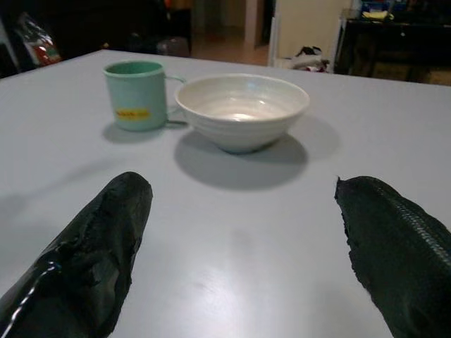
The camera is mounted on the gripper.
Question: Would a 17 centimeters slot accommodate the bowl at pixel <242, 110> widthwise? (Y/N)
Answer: Y

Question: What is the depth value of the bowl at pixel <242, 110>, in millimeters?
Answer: I'd estimate 410 millimeters.

